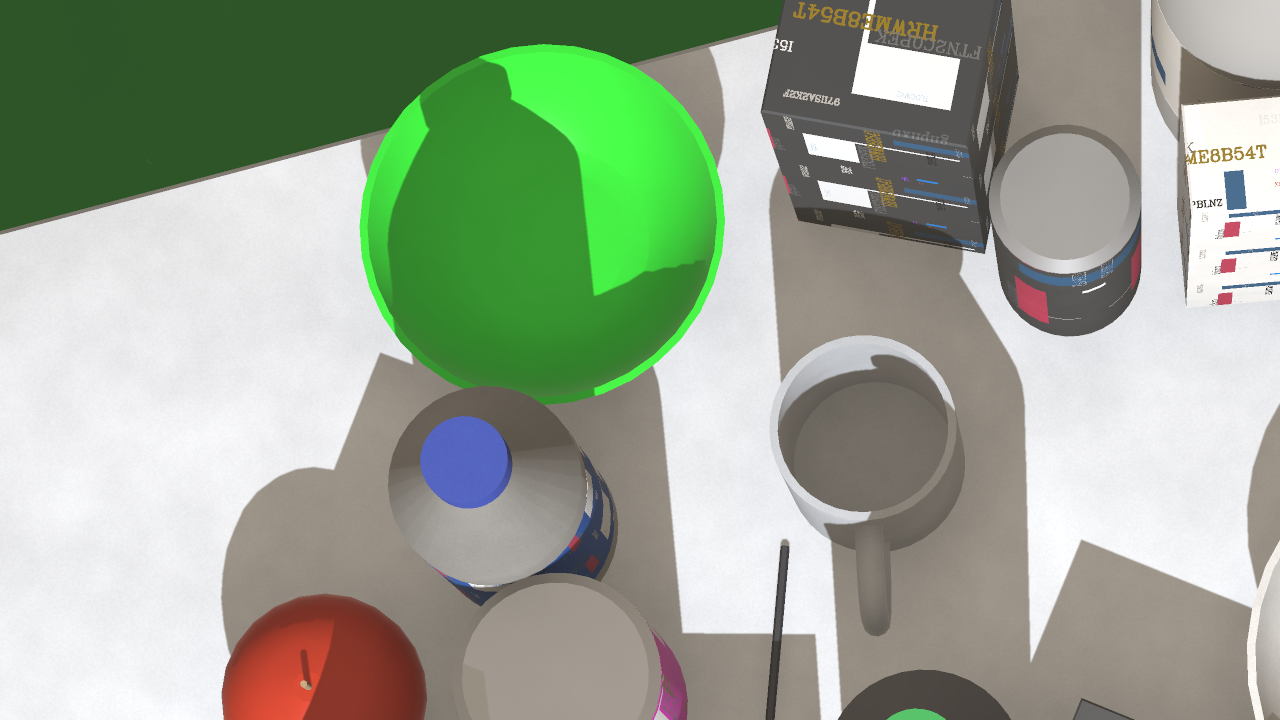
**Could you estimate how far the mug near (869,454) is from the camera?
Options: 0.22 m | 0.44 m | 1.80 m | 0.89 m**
1.80 m

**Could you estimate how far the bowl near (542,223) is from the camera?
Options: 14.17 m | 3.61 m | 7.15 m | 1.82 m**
1.82 m

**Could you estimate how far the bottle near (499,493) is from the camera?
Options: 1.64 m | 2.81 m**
1.64 m

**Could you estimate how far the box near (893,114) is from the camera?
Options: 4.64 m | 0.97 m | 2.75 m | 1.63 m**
1.63 m

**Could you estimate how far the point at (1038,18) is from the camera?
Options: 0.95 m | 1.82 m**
1.82 m

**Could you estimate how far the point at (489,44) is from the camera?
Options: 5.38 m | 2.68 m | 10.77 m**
2.68 m

